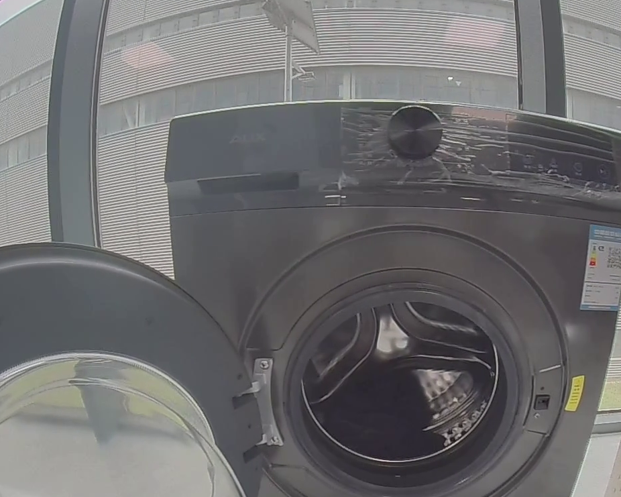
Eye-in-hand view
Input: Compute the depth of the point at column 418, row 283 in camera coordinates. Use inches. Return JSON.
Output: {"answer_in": 15.8}
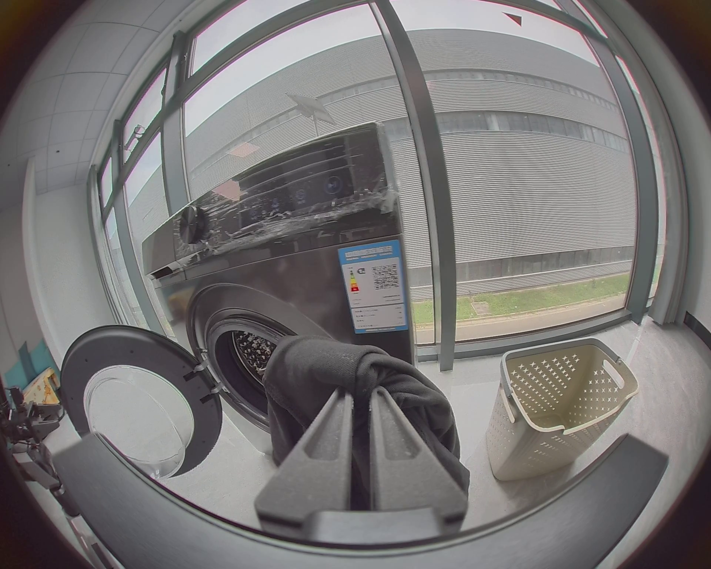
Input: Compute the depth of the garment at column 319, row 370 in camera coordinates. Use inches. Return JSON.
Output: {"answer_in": 3.5}
